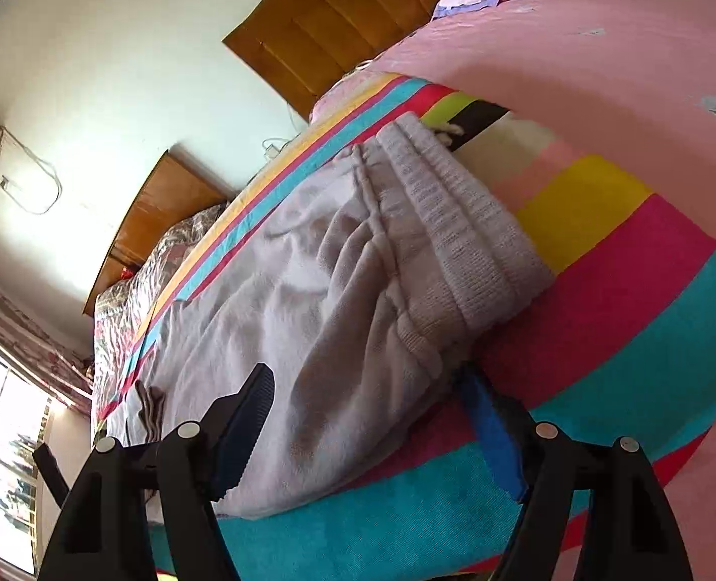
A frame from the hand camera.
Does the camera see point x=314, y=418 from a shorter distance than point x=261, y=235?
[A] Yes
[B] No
[A]
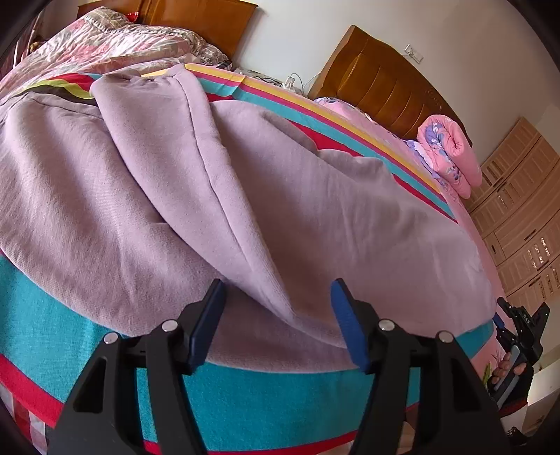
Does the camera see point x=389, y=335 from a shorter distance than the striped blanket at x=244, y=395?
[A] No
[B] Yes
[B]
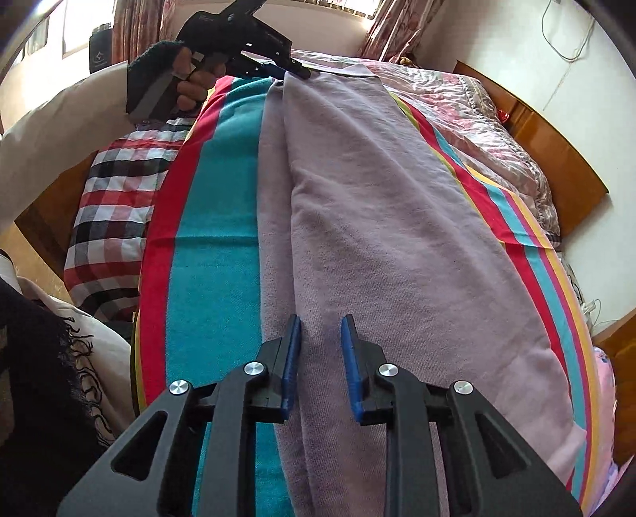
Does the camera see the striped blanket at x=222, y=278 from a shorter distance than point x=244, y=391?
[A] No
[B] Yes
[A]
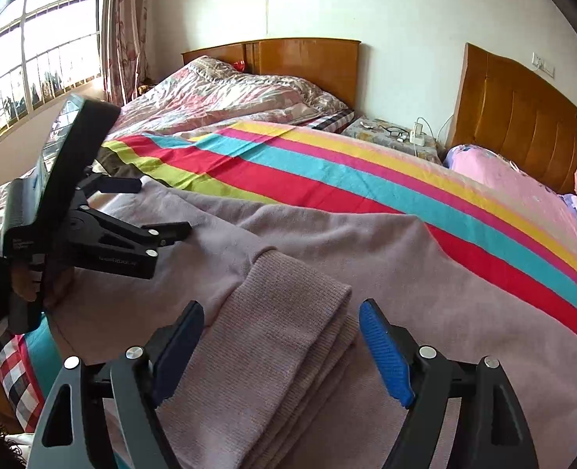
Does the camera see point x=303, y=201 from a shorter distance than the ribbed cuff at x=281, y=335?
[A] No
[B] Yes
[A]
